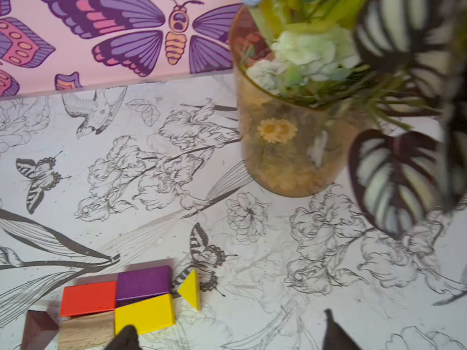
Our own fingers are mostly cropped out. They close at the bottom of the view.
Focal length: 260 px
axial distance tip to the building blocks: 15 centimetres.
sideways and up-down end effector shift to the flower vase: 6 centimetres right / 0 centimetres up.
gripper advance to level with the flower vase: 20 centimetres.
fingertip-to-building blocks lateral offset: 16 centimetres left.
